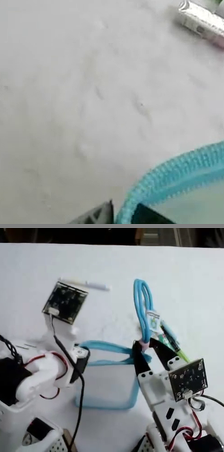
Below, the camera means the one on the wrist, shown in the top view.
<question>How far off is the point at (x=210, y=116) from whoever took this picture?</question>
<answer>Somewhere near 317 mm.</answer>
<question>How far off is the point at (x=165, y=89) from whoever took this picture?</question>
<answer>Somewhere near 323 mm.</answer>
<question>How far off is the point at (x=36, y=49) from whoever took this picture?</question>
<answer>Somewhere near 334 mm.</answer>
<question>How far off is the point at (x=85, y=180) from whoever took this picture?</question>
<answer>Somewhere near 305 mm.</answer>
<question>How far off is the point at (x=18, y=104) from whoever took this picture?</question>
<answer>Somewhere near 322 mm.</answer>
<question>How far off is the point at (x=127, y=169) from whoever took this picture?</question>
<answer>Somewhere near 307 mm.</answer>
